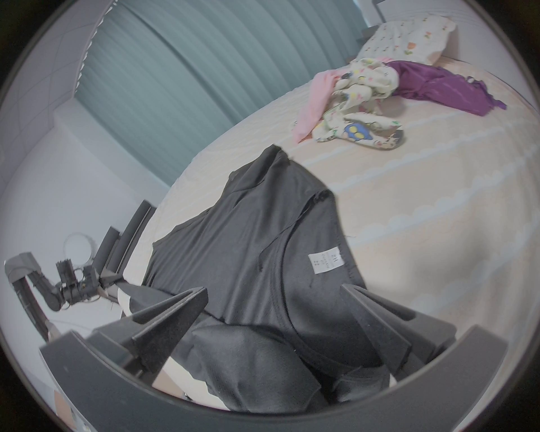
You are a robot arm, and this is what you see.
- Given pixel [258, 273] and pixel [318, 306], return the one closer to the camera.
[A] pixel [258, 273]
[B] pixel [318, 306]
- B
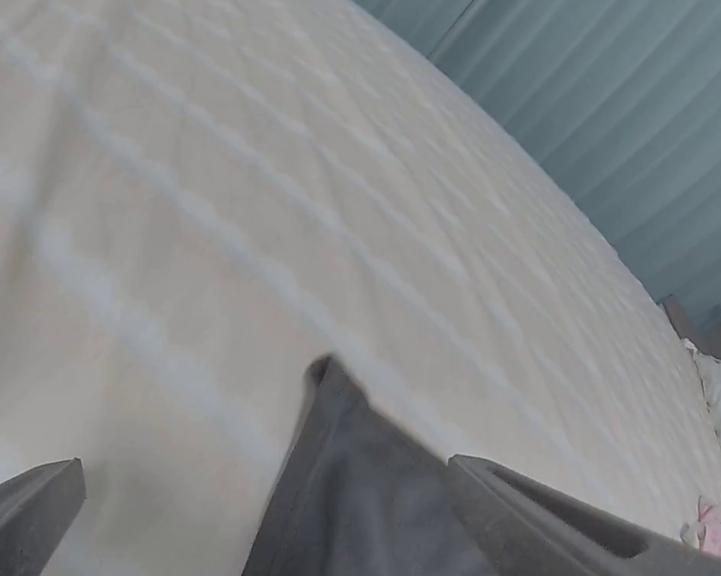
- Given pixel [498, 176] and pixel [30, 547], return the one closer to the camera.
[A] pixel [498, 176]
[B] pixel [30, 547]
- B
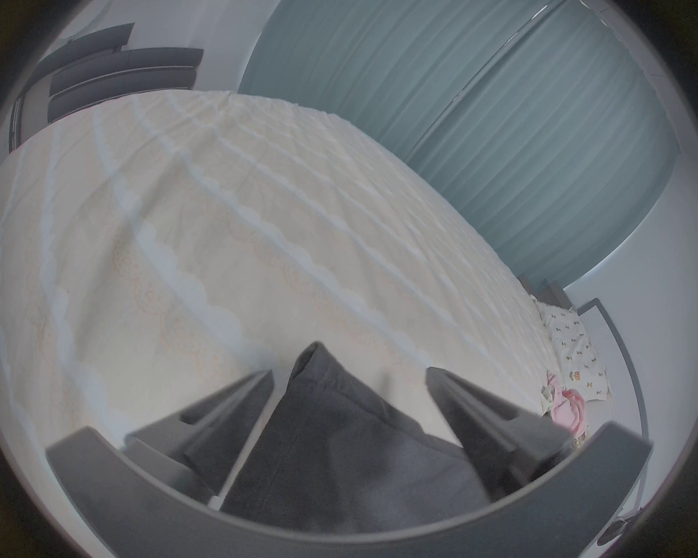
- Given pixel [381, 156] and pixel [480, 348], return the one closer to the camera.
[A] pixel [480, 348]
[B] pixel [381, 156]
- A
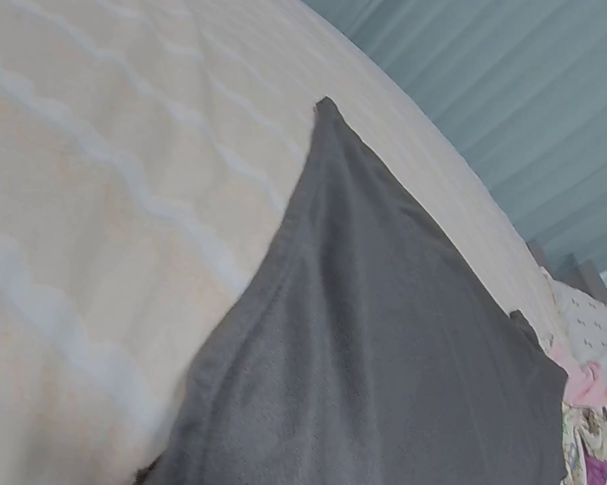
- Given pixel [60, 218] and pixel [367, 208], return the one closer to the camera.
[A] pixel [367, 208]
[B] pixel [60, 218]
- B
